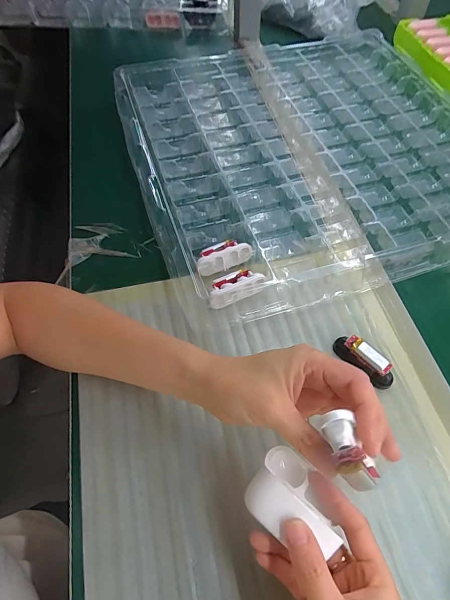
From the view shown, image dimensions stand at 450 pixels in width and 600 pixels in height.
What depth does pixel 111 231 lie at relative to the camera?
423mm

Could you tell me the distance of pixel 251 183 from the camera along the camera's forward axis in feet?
1.53

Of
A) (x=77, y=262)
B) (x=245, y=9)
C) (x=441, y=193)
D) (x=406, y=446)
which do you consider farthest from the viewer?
(x=245, y=9)

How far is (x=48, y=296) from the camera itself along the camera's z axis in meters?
0.31

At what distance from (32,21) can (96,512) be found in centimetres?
88.6

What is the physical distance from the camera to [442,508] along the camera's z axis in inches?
9.45

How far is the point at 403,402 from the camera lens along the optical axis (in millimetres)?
293

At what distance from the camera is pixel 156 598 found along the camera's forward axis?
21.7 centimetres

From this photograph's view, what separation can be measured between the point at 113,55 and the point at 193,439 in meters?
0.79

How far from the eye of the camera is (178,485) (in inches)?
10.21

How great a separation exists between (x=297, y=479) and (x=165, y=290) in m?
0.23

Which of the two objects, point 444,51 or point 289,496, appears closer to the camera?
point 289,496

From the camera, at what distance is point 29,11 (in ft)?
2.35

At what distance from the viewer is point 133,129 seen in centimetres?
49.4

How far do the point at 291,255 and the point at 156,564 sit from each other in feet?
1.03

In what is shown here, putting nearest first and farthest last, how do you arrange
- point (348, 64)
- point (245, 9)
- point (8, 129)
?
1. point (348, 64)
2. point (245, 9)
3. point (8, 129)

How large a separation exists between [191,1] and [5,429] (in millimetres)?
1215

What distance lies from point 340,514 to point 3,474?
48.65 inches

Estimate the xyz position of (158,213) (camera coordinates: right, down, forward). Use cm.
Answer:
(-7.0, -9.0, 39.6)

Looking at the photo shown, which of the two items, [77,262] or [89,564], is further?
[77,262]

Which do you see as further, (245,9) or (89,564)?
(245,9)

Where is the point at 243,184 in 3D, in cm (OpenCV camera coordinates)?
(2.8, -14.4, 46.4)

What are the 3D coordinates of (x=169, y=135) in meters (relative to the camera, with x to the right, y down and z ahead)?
(-0.076, -0.226, 0.520)
